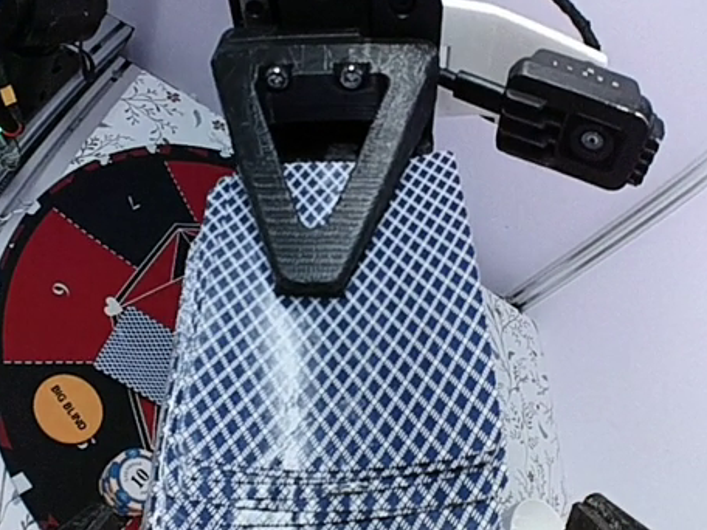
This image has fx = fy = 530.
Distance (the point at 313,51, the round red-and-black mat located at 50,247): 12.5in
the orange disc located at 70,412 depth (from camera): 12.0in
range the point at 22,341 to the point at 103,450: 3.6in
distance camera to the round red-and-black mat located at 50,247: 14.2in
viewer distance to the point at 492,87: 6.6in
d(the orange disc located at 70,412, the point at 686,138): 31.6in
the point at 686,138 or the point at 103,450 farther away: The point at 686,138
